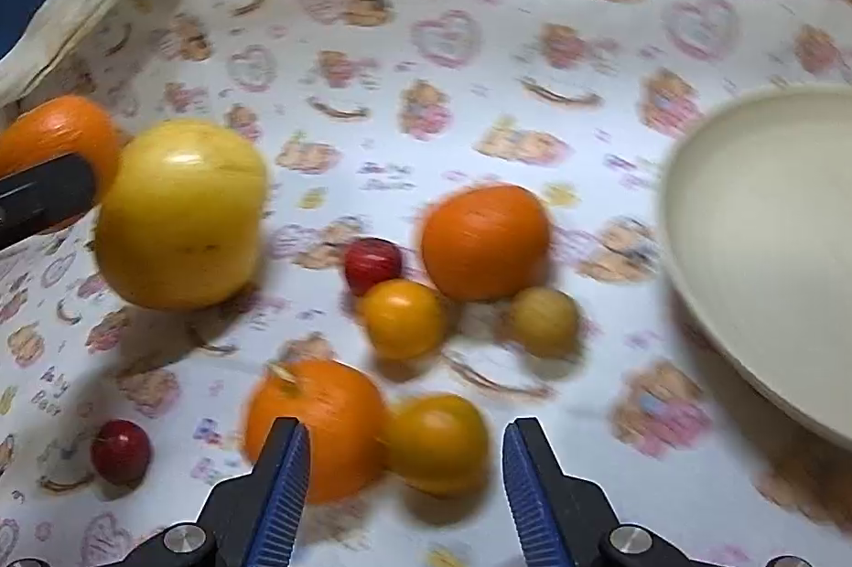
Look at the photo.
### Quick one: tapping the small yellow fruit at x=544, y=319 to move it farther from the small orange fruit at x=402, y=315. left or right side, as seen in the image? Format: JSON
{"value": "left"}

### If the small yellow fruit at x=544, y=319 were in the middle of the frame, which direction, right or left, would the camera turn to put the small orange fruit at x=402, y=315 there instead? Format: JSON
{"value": "left"}

